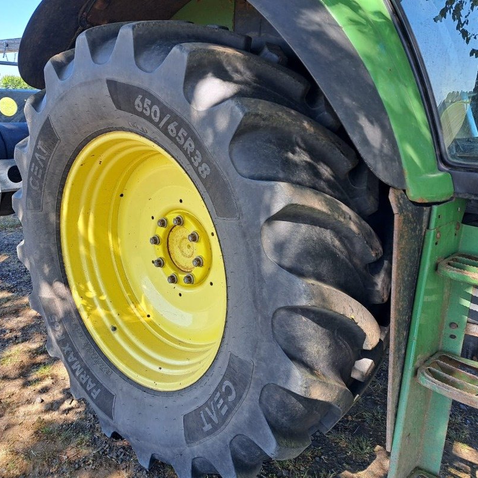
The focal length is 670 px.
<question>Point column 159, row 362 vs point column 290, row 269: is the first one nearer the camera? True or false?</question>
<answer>false</answer>
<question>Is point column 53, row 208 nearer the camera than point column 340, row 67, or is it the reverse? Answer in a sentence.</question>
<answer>Checking point column 53, row 208 against point column 340, row 67, the one with less depth is point column 340, row 67.</answer>
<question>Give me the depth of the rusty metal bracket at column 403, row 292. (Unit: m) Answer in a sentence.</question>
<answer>The photo places the rusty metal bracket at column 403, row 292 at a depth of 2.2 m.</answer>
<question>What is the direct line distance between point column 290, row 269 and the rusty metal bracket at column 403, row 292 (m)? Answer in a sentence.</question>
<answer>The straight-line distance between point column 290, row 269 and the rusty metal bracket at column 403, row 292 is 0.4 m.</answer>
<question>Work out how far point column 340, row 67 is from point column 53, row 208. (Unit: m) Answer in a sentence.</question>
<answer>The estimated distance from point column 53, row 208 to point column 340, row 67 is 1.5 m.</answer>
